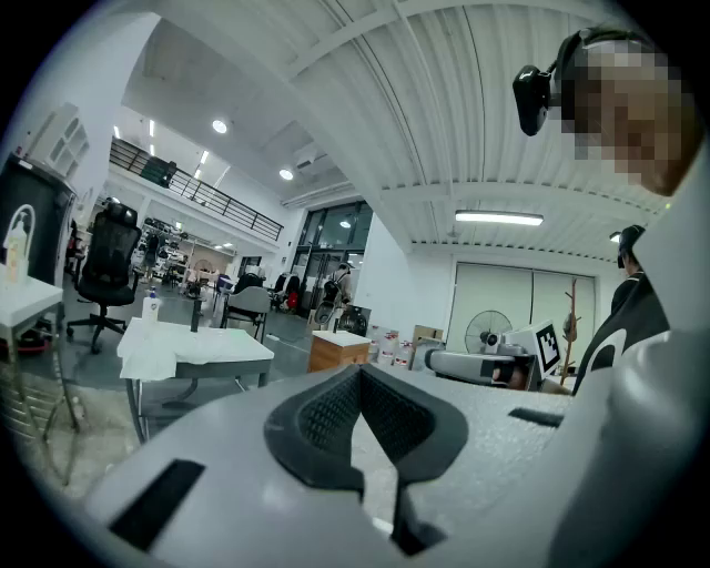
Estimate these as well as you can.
> Estimate how far from the lens the spot at pixel [406, 287] is.
[A] 2.50 m
[B] 3.89 m
[B] 3.89 m
> What's the depth of the spot at pixel [285, 357] in this frame?
[A] 3.52 m
[B] 1.14 m
[C] 2.00 m
[D] 6.19 m
[C] 2.00 m
> Compute the depth of the spot at pixel [212, 194] in camera coordinates.
[A] 4.49 m
[B] 8.72 m
[A] 4.49 m
> Estimate depth: the spot at pixel [315, 256].
[A] 2.61 m
[B] 6.15 m
[C] 4.00 m
[D] 9.46 m
[B] 6.15 m
> does the spot at pixel [221, 171] sit further than 9 m away from the lens
[A] Yes
[B] No
[B] No
